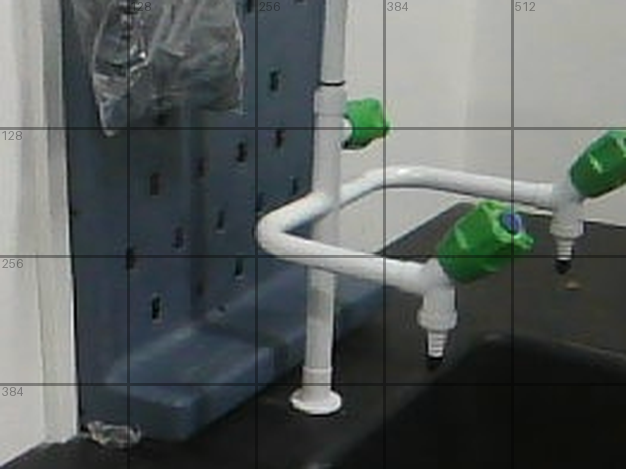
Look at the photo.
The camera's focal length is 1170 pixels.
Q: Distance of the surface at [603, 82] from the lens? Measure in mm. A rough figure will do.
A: 1534
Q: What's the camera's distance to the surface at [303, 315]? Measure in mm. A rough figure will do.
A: 1105
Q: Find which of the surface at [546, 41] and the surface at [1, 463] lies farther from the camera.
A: surface at [546, 41]
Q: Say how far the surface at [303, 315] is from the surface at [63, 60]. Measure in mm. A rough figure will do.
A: 363
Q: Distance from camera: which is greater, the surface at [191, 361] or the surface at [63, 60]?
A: surface at [191, 361]
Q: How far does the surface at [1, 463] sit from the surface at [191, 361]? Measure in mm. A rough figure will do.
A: 187
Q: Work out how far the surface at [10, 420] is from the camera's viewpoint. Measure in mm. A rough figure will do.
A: 908
